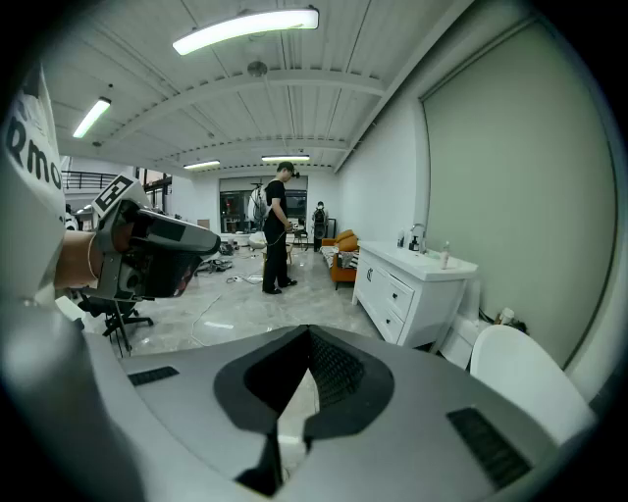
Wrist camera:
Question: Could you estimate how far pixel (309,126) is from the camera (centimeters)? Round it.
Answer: From the viewpoint of this photo, pixel (309,126) is 252 centimeters away.

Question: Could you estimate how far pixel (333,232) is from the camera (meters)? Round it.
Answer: In this image, the depth of pixel (333,232) is roughly 4.92 meters.

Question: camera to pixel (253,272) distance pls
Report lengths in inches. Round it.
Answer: Measured from the camera, pixel (253,272) is 104 inches away.

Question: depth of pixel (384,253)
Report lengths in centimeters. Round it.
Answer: From the viewpoint of this photo, pixel (384,253) is 106 centimeters away.

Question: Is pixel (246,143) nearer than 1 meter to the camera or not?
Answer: no

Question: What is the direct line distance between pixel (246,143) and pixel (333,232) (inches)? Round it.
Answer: Pixel (333,232) lies at a distance from pixel (246,143) of about 143 inches.

